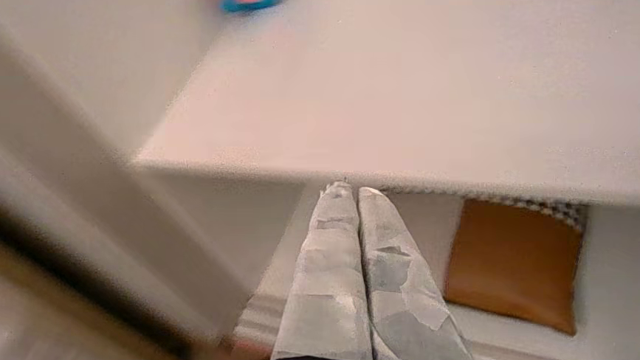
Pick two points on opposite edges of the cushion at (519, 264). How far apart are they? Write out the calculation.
Real span ~ 20.4 cm
Edges: (450, 258), (575, 269)
Apparent span = sqrt((575 - 450)**2 + (269 - 258)**2) = 125 px
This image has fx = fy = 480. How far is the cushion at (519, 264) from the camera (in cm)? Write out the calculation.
Distance = focal length * real span / apparent span = 480 * 20.4 / 125 = 78.3 cm
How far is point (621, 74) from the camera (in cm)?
49.9
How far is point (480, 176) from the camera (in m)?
0.481
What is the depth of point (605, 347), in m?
0.784
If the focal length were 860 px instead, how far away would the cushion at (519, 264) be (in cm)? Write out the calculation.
Distance = focal length * real span / apparent span = 860 * 20.4 / 125 = 140.4 cm
